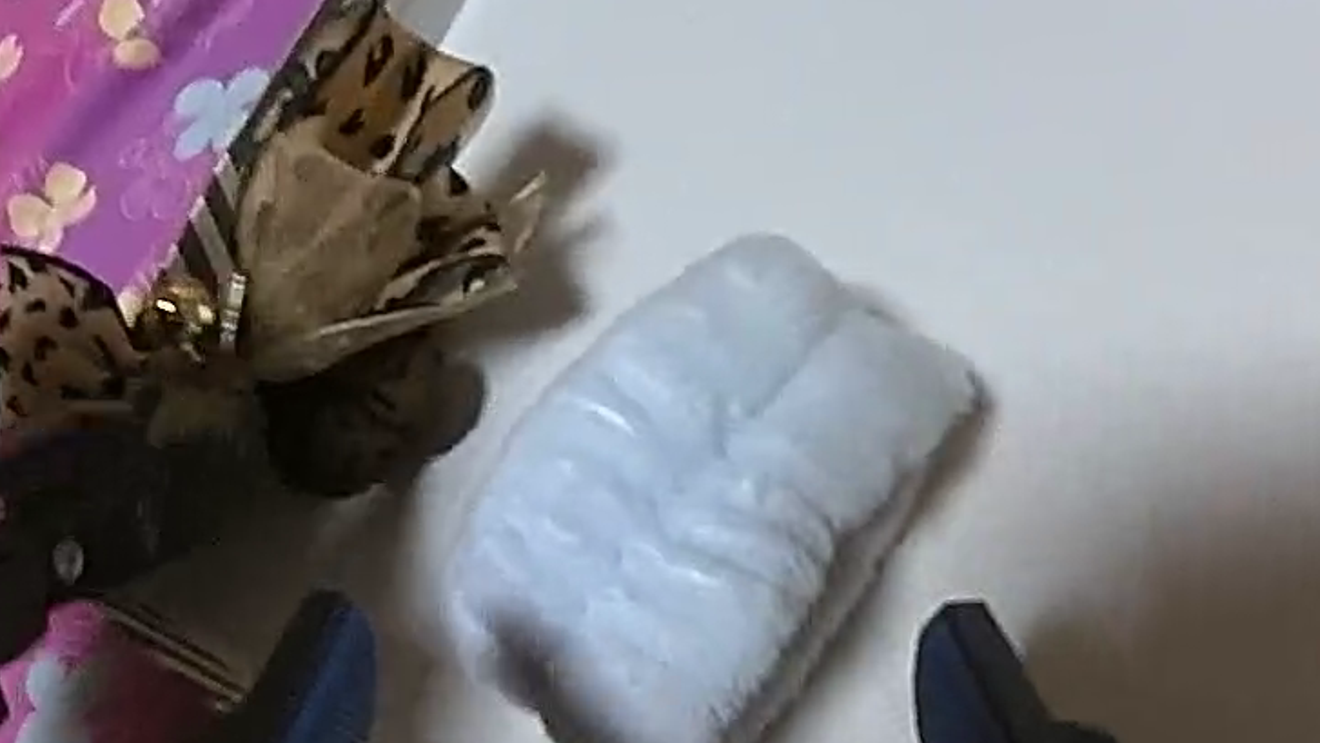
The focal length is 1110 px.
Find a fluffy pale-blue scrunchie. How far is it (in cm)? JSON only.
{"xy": [714, 511], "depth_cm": 14.1}
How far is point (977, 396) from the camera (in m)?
0.18
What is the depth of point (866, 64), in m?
0.22
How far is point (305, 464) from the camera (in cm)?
21.4
